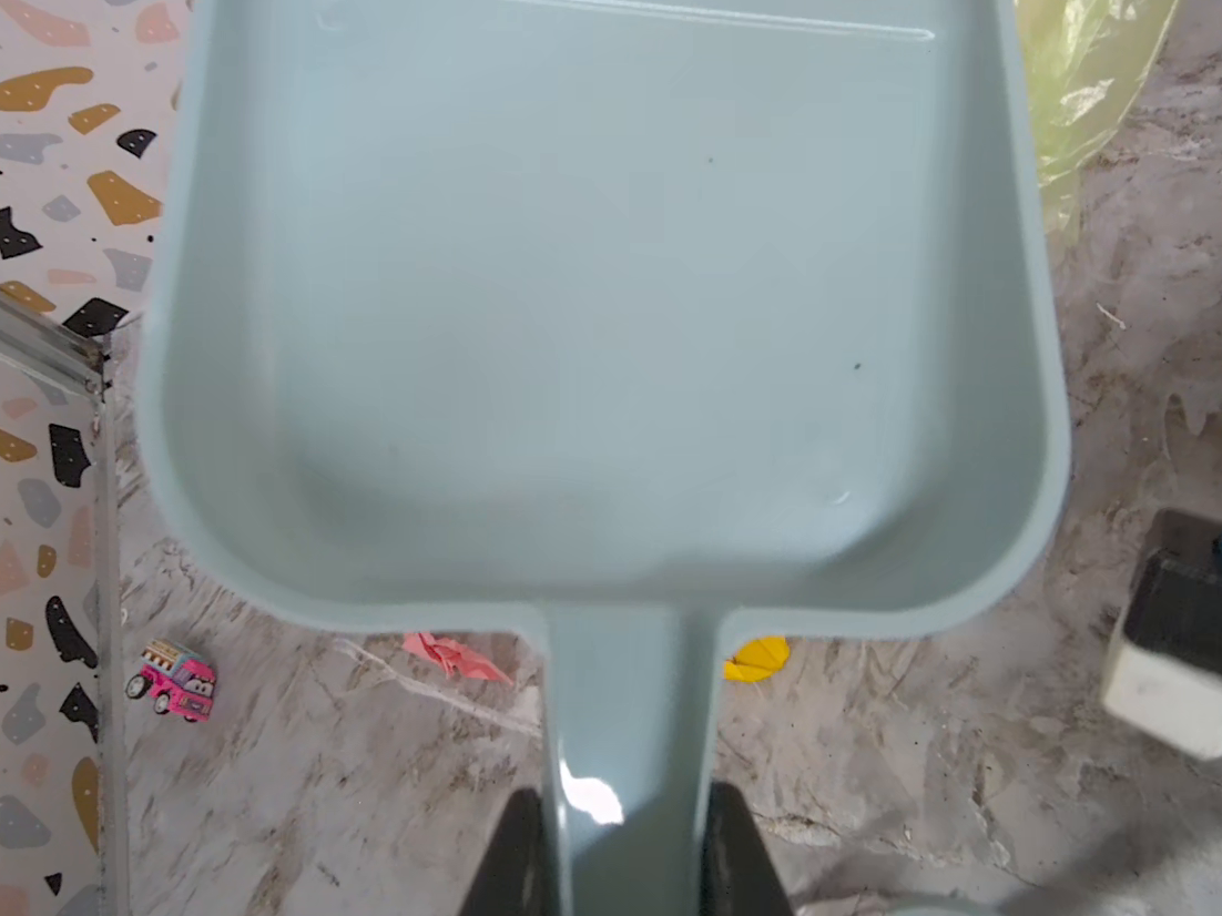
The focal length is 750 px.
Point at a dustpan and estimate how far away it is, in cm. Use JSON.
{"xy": [602, 368], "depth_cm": 12.0}
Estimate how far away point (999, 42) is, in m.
0.124
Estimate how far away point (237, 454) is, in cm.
10.3
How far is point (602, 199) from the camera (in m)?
0.125
